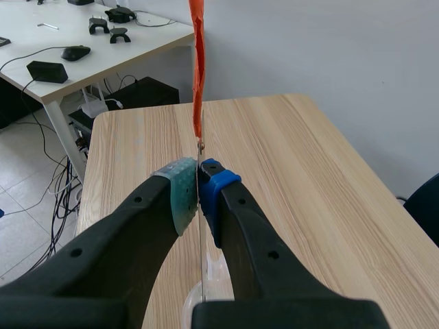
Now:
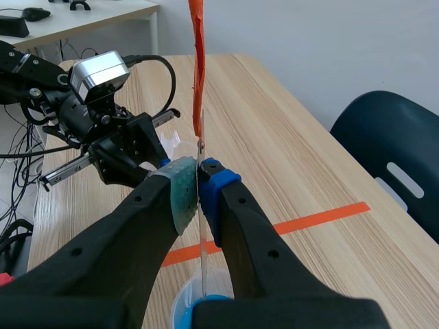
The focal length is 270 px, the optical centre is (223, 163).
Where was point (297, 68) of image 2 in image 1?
[358, 104]
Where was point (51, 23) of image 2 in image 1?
[90, 62]
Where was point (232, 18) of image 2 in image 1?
[282, 46]
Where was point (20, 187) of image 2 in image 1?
[61, 218]
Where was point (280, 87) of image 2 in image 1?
[346, 145]
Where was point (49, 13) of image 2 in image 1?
[89, 49]
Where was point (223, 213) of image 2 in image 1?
on the gripper
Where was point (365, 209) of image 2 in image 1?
out of view
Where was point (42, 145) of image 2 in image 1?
[78, 178]
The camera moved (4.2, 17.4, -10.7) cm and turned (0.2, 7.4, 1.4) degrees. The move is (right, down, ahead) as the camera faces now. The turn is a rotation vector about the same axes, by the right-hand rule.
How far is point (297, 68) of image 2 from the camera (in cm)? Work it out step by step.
In image 1: (358, 104)
Lens distortion: small
Without the rotation = (358, 104) rotated by (-0.2, -7.4, -1.4) degrees = (315, 105)
Shift in y = 105 - 68 = 37 px
Pixels from centre = 105 - 163 = -58 px
Depth = (focal length * move down - pixels from centre * move ahead) / shift = (270 * 17.4 - (-58) * (-10.7)) / 37 = (4698 - 620.6) / 37 = 4077.4 / 37 = 110.2 cm
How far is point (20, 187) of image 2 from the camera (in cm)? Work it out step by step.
In image 1: (61, 218)
Lens distortion: small
Without the rotation = (61, 218) rotated by (-0.2, -7.4, -1.4) degrees = (11, 229)
Shift in y = 229 - 187 = 42 px
Pixels from centre = 229 - 163 = 66 px
Depth = (focal length * move down - pixels from centre * move ahead) / shift = (270 * 17.4 - 66 * (-10.7)) / 42 = (4698 - (-706.2)) / 42 = 5404.2 / 42 = 128.7 cm
